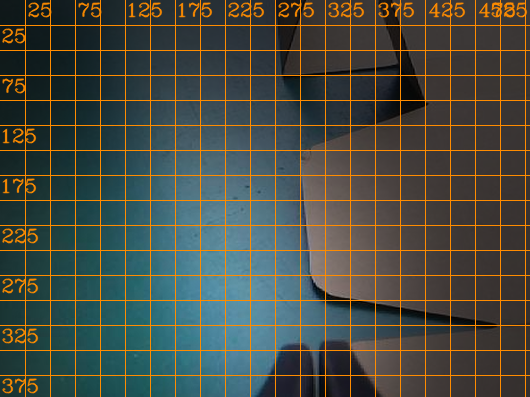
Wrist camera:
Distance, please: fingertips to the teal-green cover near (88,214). ~32.0 centimeters
